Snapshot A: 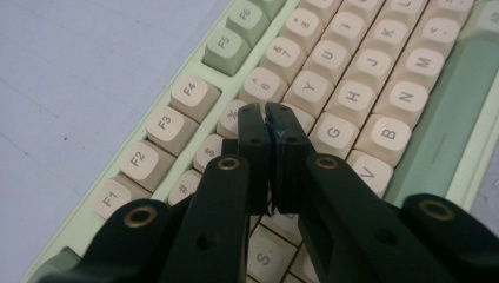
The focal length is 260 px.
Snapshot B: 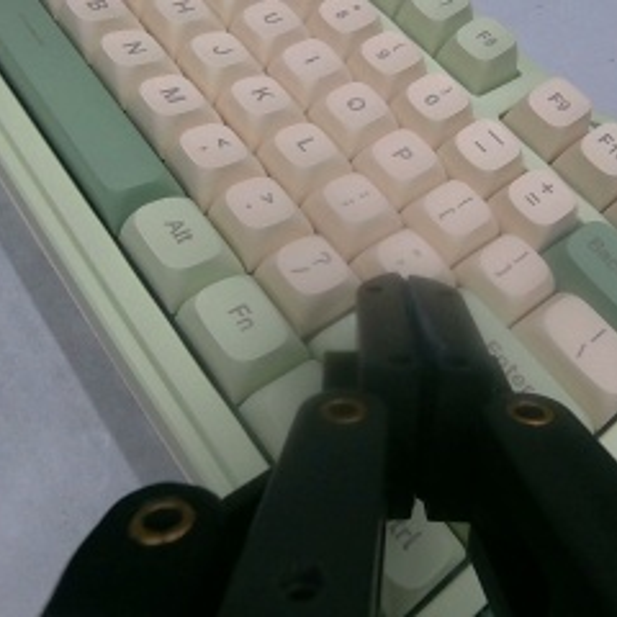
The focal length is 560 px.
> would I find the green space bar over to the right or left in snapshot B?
left
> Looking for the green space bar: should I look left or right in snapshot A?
right
